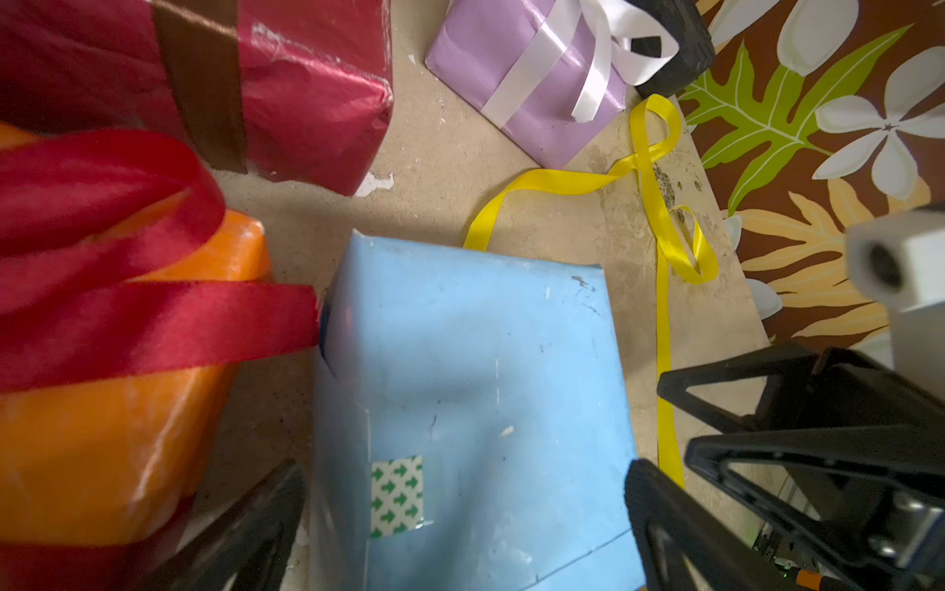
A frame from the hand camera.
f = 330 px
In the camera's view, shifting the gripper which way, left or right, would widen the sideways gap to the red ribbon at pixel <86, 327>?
Right
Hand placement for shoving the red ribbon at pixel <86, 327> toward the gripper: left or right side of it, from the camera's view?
Left
